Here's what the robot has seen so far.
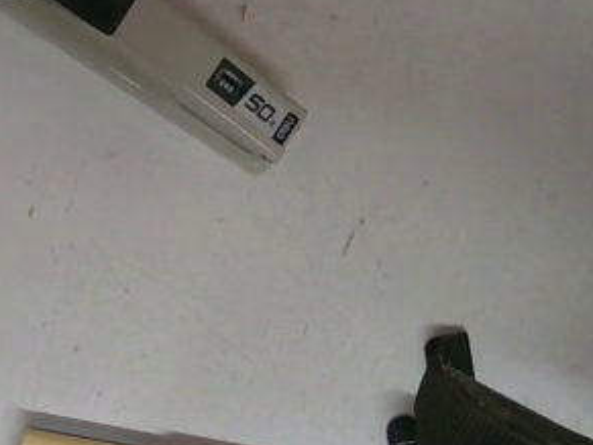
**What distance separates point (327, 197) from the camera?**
around 0.360 m

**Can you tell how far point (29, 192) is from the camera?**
around 0.324 m

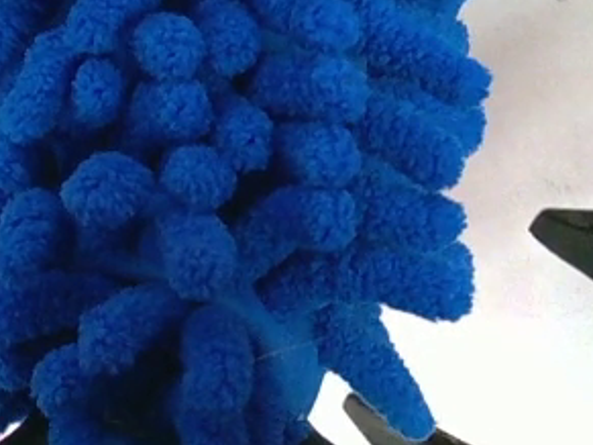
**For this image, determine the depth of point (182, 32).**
around 0.100 m

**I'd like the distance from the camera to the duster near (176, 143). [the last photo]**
around 0.102 m

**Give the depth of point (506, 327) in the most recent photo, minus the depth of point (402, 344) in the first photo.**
0.096 m

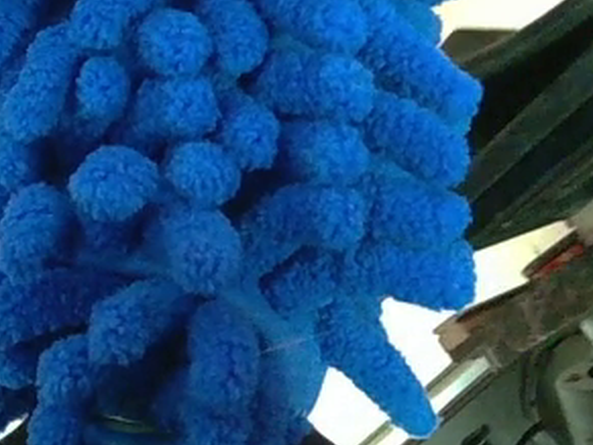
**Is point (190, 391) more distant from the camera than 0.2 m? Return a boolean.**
false

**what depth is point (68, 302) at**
around 0.099 m

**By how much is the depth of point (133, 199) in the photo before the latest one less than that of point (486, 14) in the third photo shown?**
0.300 m

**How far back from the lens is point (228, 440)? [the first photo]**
around 0.346 m

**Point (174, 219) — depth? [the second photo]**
around 0.100 m

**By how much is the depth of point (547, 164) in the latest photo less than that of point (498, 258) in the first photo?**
0.250 m

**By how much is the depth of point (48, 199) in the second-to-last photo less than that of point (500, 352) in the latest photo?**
0.083 m

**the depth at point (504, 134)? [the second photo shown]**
around 0.477 m

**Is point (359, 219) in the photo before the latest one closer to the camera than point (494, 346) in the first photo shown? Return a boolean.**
true

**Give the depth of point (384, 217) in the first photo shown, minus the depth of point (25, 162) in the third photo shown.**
0.268 m

